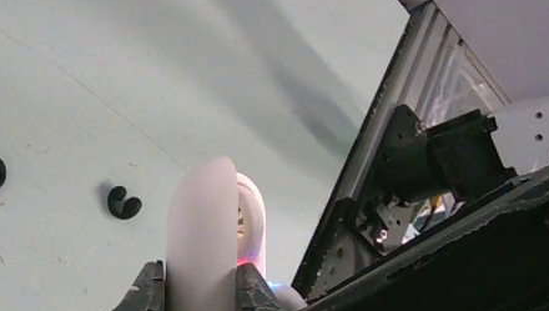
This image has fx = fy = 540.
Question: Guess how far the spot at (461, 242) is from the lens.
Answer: around 12.1 cm

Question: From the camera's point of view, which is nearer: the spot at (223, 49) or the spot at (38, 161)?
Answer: the spot at (38, 161)

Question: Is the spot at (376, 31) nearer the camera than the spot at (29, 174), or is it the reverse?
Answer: the spot at (29, 174)

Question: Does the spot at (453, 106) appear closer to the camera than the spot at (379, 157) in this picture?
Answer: nope

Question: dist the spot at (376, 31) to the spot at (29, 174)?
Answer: around 48.6 cm

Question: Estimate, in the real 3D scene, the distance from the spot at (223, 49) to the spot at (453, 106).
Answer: around 37.2 cm

